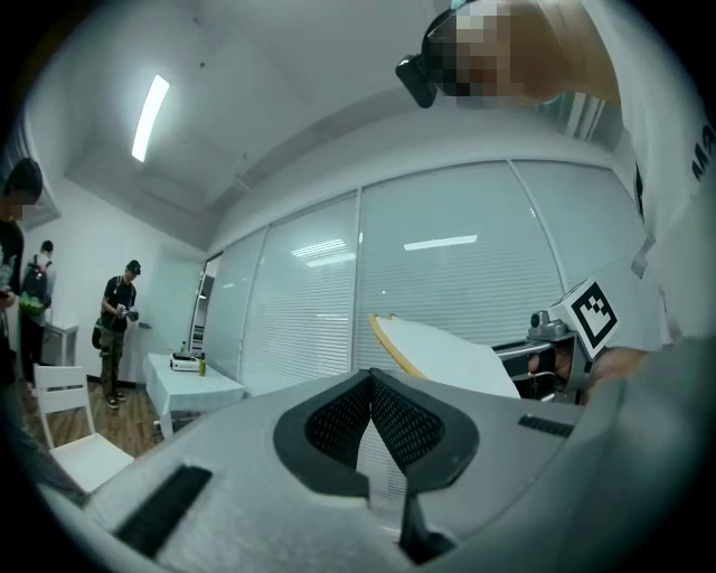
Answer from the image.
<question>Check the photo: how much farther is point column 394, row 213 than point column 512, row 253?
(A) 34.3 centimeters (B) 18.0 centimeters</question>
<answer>A</answer>
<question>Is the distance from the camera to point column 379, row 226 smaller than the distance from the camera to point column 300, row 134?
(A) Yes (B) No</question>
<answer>A</answer>
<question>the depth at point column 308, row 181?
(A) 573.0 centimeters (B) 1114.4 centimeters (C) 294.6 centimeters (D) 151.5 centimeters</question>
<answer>D</answer>
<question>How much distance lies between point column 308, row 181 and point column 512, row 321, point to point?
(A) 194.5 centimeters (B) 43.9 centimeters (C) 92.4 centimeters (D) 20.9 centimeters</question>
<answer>A</answer>
